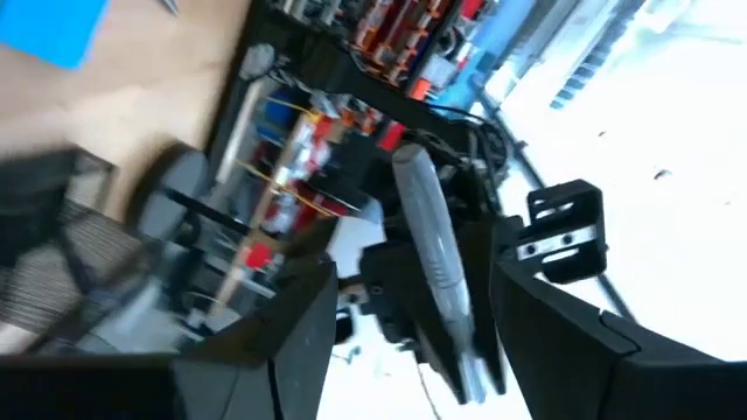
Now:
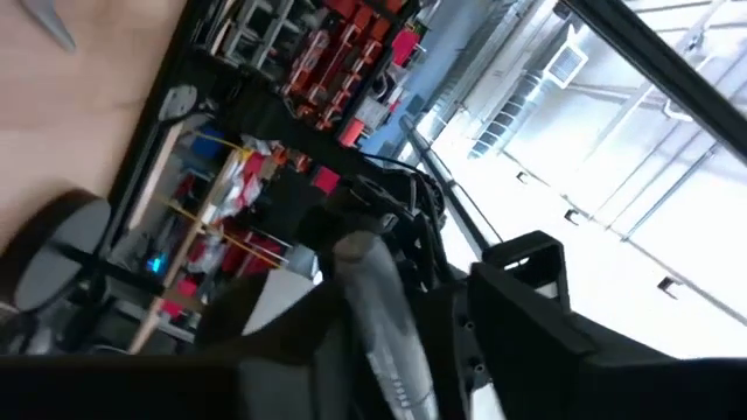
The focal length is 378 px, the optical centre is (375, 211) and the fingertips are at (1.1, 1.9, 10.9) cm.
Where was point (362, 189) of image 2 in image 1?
[422, 142]
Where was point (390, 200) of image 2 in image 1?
[448, 152]
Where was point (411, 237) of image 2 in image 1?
[465, 185]
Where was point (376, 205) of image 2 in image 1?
[434, 156]
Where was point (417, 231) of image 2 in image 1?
[470, 178]
